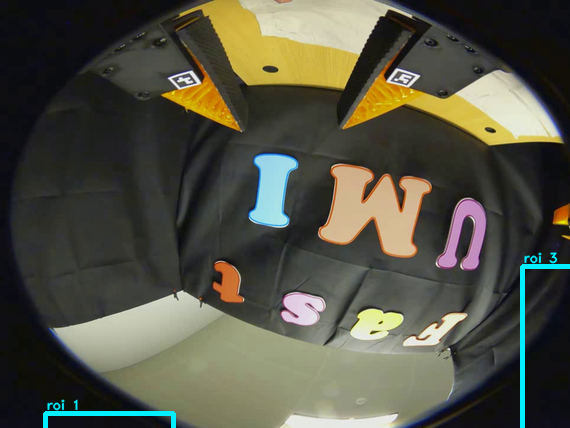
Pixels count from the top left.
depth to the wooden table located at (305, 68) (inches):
18.8
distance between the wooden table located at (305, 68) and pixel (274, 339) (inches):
124.8
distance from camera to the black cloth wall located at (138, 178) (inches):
27.9
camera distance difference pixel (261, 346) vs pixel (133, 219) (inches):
50.7
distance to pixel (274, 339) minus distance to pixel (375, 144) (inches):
65.0
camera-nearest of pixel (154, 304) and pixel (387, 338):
pixel (387, 338)
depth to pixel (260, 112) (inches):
25.9
